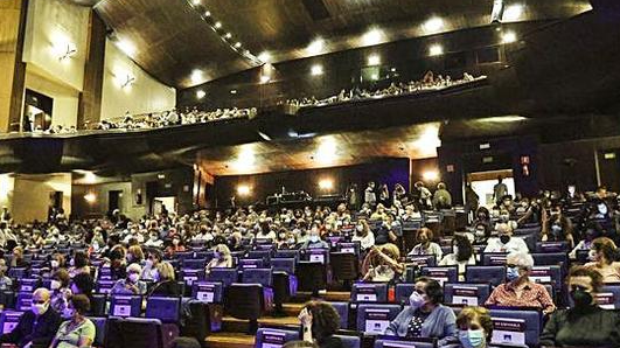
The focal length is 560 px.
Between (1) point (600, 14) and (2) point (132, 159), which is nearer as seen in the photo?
(1) point (600, 14)

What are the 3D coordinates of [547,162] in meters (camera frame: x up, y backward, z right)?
(0.34, -17.41, 6.89)

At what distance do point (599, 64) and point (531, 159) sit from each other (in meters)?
5.05

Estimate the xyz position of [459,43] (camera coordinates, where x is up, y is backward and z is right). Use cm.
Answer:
(480, -2133, 542)

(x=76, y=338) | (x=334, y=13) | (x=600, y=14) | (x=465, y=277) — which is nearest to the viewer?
(x=76, y=338)

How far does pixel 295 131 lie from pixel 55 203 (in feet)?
32.6

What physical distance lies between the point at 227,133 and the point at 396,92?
557 cm

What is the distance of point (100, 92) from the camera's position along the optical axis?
22.0 metres

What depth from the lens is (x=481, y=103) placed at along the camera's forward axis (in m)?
15.8

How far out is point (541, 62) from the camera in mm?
13107

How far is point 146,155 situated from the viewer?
1899 centimetres

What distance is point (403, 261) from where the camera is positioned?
7.33 m

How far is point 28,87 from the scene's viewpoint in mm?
19444

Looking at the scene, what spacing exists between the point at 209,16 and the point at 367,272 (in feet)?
55.2

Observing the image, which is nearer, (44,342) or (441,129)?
(44,342)

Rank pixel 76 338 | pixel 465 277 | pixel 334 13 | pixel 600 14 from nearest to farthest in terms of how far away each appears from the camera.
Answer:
pixel 76 338
pixel 465 277
pixel 600 14
pixel 334 13

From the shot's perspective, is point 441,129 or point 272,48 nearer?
point 441,129

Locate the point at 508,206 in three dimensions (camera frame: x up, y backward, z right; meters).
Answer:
(-0.67, -12.44, 4.14)

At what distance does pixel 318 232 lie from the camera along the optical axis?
998 centimetres

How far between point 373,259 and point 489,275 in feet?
4.57

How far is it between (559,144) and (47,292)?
16.0 metres

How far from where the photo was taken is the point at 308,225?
38.6ft

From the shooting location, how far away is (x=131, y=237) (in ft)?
37.2
